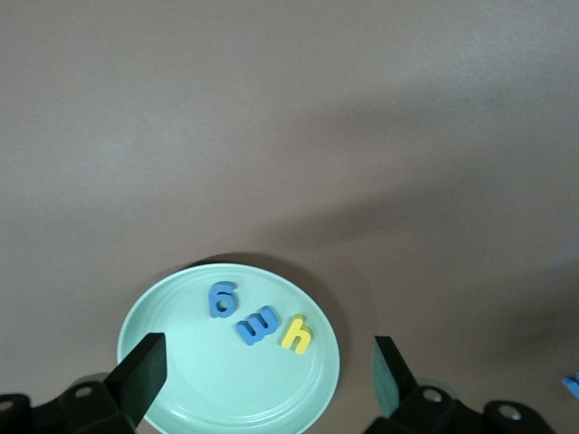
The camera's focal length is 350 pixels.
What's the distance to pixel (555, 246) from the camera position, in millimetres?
319 millimeters.
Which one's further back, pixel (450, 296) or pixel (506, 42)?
pixel (450, 296)
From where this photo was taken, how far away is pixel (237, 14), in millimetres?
270 millimeters from the camera.
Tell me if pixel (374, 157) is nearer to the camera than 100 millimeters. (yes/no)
no
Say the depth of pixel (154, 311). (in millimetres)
Somewhere near 321 millimeters.
